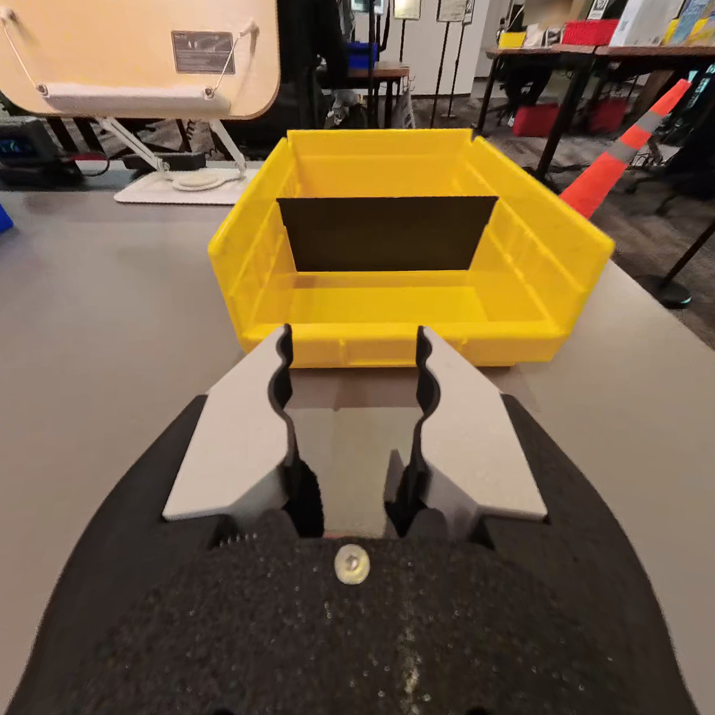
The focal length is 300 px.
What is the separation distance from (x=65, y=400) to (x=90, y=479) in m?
0.08

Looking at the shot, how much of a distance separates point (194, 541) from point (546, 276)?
232 millimetres

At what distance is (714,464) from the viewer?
18.1 centimetres

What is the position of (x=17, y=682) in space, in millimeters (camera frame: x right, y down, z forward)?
(-138, 132, 122)

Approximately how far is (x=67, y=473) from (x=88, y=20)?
19.72 inches

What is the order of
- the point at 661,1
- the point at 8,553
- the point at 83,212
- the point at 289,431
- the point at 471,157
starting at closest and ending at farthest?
the point at 289,431 < the point at 8,553 < the point at 471,157 < the point at 83,212 < the point at 661,1

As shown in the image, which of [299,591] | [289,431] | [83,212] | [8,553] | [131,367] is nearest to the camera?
[299,591]

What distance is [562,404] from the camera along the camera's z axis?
0.694 ft

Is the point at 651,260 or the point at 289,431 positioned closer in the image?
the point at 289,431

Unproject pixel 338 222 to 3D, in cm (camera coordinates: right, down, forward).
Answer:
(-1.8, -12.5, 27.9)

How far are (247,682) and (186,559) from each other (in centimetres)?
2.3

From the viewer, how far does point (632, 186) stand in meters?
2.25

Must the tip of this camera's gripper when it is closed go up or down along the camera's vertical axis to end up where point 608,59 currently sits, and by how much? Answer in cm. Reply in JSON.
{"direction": "up", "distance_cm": 172.4}

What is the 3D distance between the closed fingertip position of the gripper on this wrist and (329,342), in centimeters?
3.9

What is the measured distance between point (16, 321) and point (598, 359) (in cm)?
50.7

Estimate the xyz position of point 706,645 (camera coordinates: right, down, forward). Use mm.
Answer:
(149, 122, 127)

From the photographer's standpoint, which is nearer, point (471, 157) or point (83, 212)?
point (471, 157)

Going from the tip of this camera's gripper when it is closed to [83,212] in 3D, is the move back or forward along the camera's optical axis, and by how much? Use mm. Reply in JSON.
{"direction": "forward", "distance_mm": 288}

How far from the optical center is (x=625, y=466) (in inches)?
7.11

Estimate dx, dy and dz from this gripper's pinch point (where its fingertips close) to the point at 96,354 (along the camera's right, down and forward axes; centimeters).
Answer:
(-21.3, 1.3, 9.3)

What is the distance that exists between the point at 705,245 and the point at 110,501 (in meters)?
2.73

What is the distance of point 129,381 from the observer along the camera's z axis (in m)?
0.23

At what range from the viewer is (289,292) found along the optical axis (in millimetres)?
285

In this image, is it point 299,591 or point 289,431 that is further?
point 289,431

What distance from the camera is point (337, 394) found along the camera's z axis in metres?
0.22

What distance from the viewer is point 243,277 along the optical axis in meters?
0.19

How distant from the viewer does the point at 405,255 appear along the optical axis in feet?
1.01
